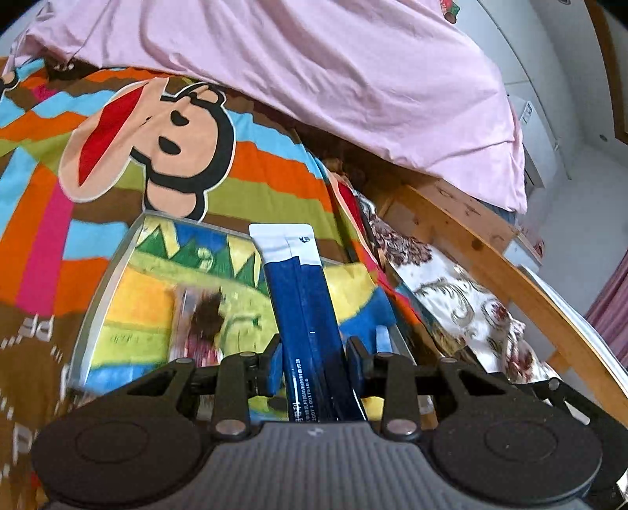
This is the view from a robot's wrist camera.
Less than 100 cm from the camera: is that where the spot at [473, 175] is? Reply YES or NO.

YES

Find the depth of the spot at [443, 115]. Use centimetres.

Its depth is about 62.8 cm.

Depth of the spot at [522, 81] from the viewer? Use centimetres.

It's 110.7 cm away.

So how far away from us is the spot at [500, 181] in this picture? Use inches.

It's about 27.7 in away.

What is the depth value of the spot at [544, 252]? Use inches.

Around 81.5 in.

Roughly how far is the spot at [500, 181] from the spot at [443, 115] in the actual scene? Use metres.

~0.263 m

